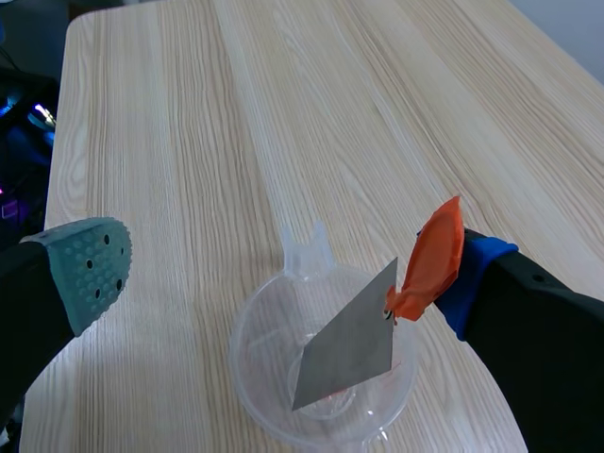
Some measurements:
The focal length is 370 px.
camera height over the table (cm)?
27.5
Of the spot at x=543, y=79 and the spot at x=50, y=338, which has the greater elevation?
spot at x=50, y=338
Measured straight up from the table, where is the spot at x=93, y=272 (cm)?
18.9
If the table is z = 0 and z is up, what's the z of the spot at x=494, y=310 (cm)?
19.0
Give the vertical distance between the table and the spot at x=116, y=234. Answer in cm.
18.7
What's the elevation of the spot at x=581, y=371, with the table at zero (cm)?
20.6
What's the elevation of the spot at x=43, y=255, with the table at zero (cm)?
20.3
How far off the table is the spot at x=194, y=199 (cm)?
0.0
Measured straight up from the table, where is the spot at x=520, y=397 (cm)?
18.7
